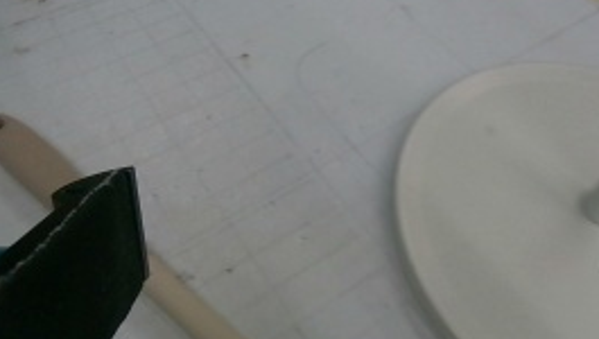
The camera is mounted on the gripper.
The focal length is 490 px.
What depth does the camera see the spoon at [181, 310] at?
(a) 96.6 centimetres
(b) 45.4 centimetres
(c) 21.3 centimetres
c
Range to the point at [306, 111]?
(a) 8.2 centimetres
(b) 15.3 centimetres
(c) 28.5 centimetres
c
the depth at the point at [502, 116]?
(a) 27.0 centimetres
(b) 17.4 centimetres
a
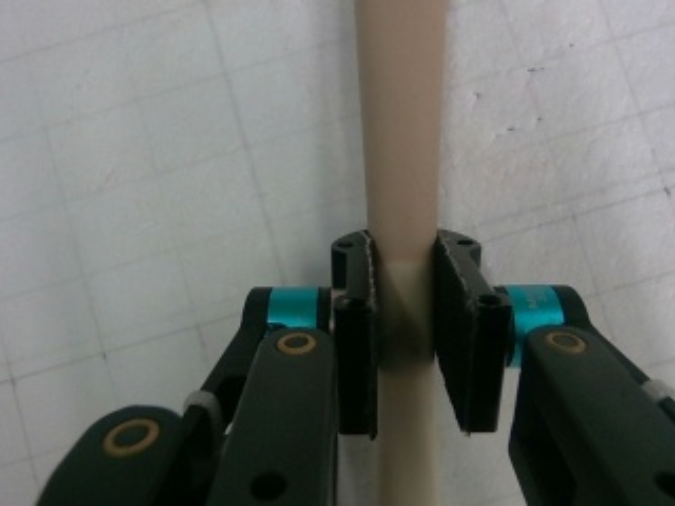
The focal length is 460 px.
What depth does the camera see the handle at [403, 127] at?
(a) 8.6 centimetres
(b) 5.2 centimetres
a
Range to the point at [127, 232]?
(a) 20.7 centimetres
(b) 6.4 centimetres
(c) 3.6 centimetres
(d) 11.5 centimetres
d
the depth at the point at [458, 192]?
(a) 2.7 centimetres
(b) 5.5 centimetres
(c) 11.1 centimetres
c
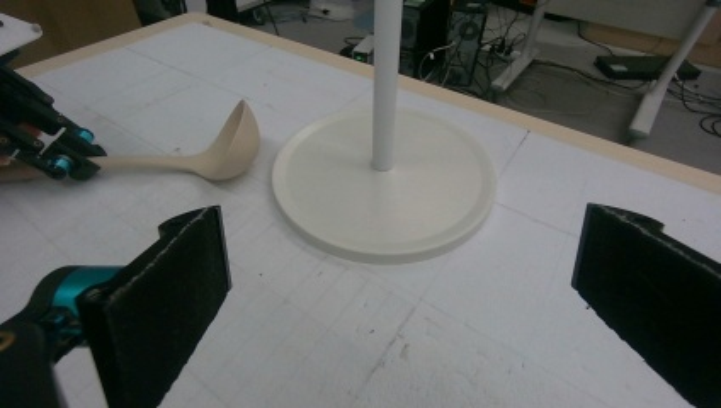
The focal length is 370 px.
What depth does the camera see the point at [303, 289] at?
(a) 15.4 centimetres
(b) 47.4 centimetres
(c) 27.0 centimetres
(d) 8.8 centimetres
c
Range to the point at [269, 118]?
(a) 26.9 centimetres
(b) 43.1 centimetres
b
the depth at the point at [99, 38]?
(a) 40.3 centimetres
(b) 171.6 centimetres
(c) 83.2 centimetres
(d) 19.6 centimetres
b
